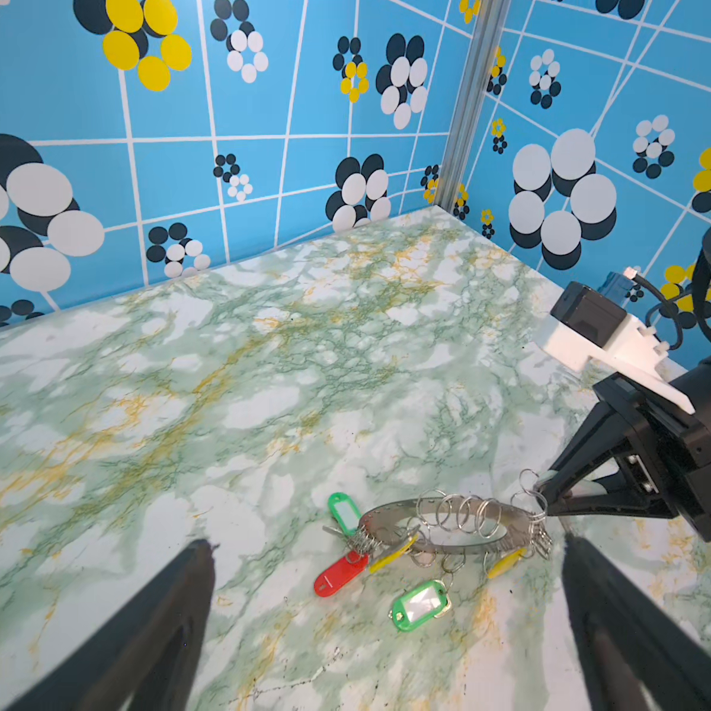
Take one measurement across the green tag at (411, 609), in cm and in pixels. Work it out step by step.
Physical size ≈ 5.0 cm
Edge pixels: (393, 620), (446, 591)
Size in the image = √((446 - 393)² + (620 - 591)²) = 60 px
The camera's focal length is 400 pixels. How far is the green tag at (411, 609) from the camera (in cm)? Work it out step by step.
Depth = focal length · physical size / size in the image = 400 · 5.0 / 60 = 33.3 cm
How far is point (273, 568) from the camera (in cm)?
32.9
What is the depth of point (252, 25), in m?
0.479
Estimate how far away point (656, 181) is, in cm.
61.9
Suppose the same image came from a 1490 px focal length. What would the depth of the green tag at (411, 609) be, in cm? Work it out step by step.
Depth = focal length · physical size / size in the image = 1490 · 5.0 / 60 = 124.2 cm
